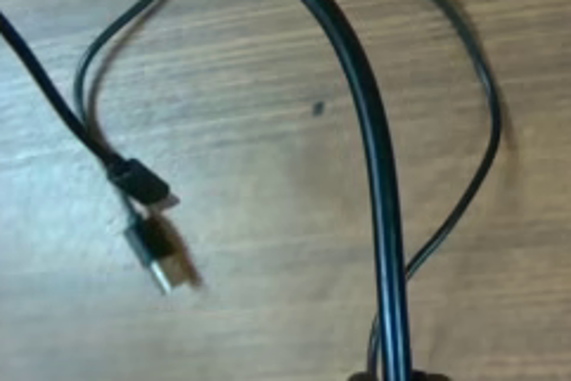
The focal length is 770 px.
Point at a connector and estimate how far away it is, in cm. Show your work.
Position in the image: (155, 247)
Opposite edges: (134, 213), (175, 285)
Size in pixels = √((175 − 134)² + (285 − 213)²) = 83 px
Actual size ≈ 3.1 cm
Depth = focal length × actual size ÷ size in pixels = 770 × 3.1 ÷ 83 = 28.8 cm
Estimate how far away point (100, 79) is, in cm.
29.9
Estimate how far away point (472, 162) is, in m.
0.27
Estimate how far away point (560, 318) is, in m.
0.27
